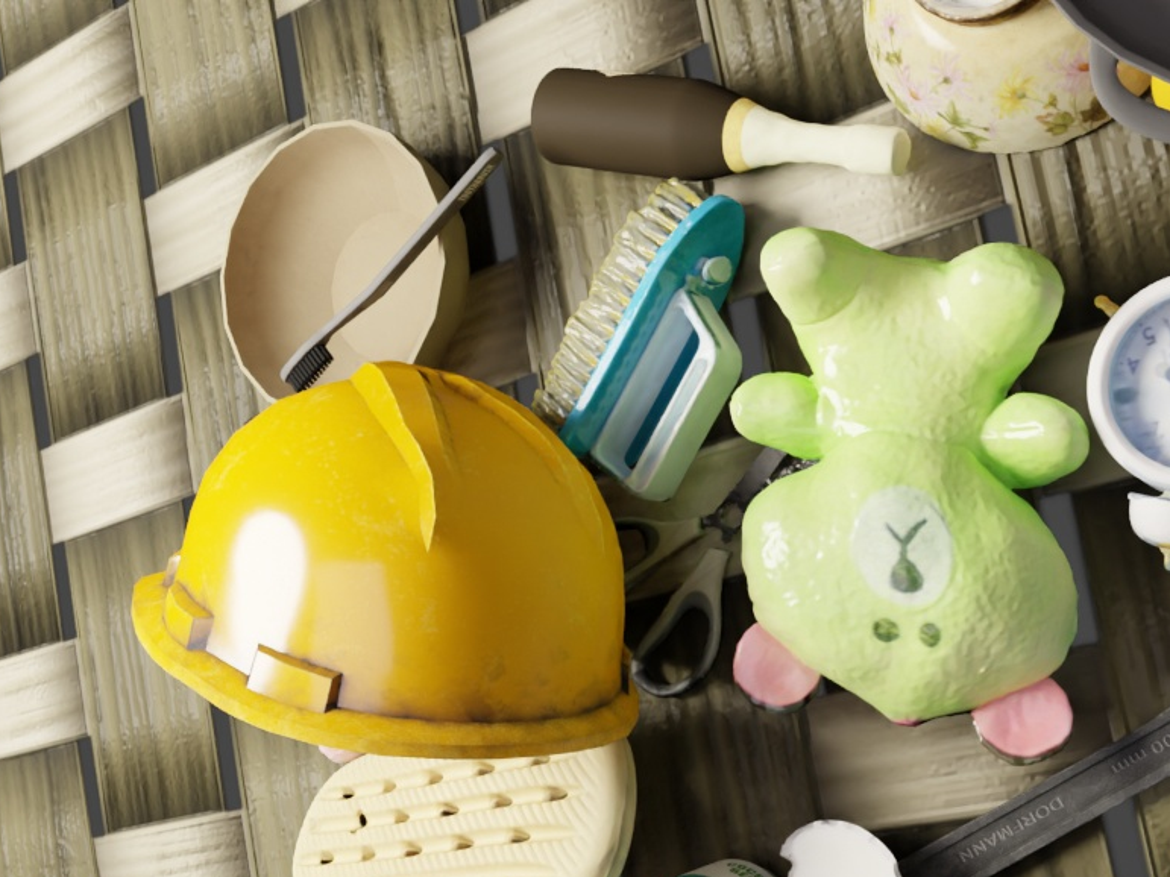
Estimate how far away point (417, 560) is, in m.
0.536
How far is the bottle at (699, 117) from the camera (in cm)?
63.0
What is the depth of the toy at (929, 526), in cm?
56.1
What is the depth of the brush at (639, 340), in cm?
63.5
